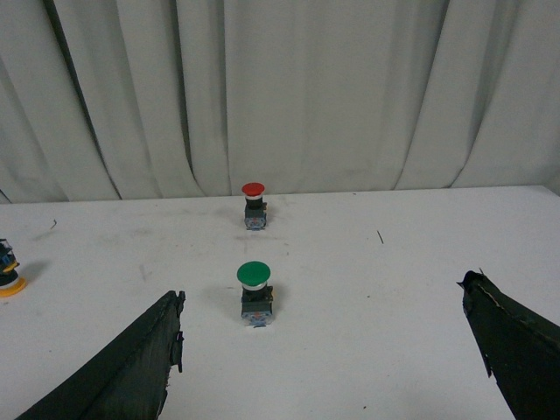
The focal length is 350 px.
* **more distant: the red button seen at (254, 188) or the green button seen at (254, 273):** the red button
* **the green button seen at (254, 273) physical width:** 3.6 cm
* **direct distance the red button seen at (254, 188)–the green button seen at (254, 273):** 21.5 cm
